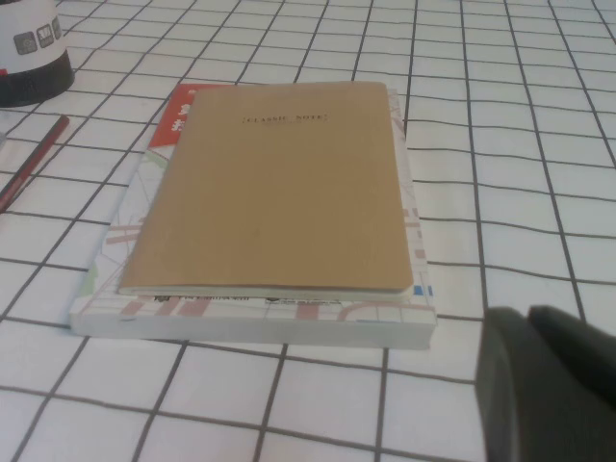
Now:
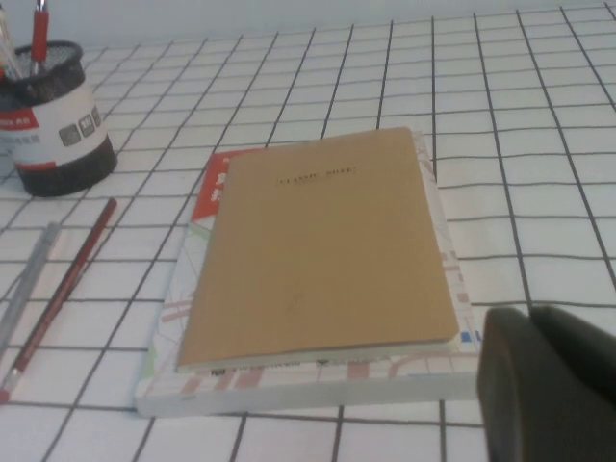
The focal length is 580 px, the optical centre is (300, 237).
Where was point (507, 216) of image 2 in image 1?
[471, 183]
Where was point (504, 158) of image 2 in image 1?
[474, 127]
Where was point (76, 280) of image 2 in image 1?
[17, 193]
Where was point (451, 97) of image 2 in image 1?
[429, 62]
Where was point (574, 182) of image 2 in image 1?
[539, 158]
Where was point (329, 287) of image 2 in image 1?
[287, 227]
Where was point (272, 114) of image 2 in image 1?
[245, 53]
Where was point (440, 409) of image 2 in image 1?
[383, 356]
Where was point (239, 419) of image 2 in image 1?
[178, 346]
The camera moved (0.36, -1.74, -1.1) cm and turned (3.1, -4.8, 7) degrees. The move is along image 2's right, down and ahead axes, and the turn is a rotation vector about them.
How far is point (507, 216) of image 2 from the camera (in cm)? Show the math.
Match in image 1: (471, 183)
Lens distortion: small
Without the rotation = (471, 183) rotated by (-3.1, 4.8, -7) degrees = (518, 189)
Parallax in y = 189 − 216 = -27 px
Pixels from centre = 189 − 237 = -48 px
Depth = (focal length × move down − pixels from centre × move ahead) / parallax = (580 × (-1.74) − (-48) × (-1.1)) / (-27) = (-1009.2 − 52.8) / (-27) = -1062 / (-27) = 39.3 cm
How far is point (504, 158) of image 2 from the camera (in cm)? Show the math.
Match in image 1: (474, 127)
Lens distortion: small
Without the rotation = (474, 127) rotated by (-3.1, 4.8, -7) degrees = (513, 133)
Parallax in y = 133 − 158 = -25 px
Pixels from centre = 133 − 237 = -104 px
Depth = (focal length × move down − pixels from centre × move ahead) / parallax = (580 × (-1.74) − (-104) × (-1.1)) / (-25) = (-1009.2 − 114.4) / (-25) = -1123.6 / (-25) = 44.9 cm
